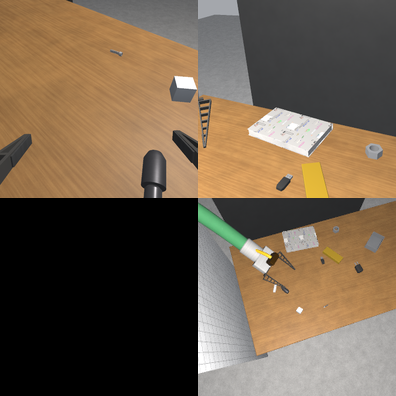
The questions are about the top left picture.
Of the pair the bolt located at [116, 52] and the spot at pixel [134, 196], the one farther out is the bolt located at [116, 52].
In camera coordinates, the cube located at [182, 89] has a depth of 22.6 centimeters.
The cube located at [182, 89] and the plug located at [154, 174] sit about 12.2 centimeters from each other.
